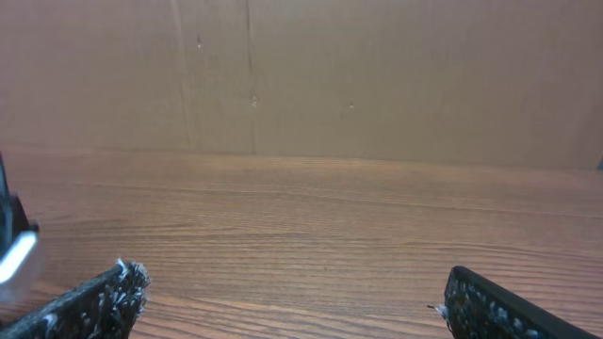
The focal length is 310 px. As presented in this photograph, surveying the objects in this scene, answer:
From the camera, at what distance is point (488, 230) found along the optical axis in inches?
16.13

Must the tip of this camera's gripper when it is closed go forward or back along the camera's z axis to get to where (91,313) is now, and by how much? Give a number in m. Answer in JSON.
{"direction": "back", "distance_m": 0.026}

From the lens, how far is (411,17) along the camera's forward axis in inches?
20.21

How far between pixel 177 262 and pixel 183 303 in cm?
6.6

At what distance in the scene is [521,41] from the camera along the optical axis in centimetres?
50.7

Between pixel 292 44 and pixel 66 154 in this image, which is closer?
pixel 292 44

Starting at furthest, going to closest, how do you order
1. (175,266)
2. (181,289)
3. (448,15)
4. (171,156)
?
(171,156)
(448,15)
(175,266)
(181,289)

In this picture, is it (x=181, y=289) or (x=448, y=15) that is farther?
(x=448, y=15)

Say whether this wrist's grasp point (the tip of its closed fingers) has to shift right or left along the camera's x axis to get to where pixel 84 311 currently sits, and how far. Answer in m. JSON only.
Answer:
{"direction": "left", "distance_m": 0.047}

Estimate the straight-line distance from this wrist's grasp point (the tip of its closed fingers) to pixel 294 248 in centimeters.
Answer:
29.4

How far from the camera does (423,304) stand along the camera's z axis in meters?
0.304

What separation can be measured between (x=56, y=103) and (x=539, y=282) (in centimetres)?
90.6

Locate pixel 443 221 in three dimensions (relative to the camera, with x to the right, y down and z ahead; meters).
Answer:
(0.204, 0.076, 0.428)

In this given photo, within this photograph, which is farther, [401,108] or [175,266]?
[401,108]

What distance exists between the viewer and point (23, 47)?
2.043 ft

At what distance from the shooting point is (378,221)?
430mm

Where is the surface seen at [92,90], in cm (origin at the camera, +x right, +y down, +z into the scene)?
(-43.8, -16.4, 64.4)

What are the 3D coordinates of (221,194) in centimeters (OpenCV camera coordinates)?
(-12.6, 4.4, 50.2)

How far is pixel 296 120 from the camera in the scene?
24.18 inches

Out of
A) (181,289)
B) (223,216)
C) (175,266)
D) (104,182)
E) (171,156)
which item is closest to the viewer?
(181,289)

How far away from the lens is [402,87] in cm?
56.1

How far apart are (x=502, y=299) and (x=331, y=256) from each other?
30.6 cm

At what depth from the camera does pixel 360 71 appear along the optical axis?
0.560 m

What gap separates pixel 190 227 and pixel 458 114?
505 millimetres

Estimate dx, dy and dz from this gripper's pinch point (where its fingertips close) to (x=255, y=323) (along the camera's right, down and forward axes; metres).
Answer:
(-0.040, 0.112, 0.191)

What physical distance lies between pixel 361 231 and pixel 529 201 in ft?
0.942

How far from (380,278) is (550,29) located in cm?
49.9
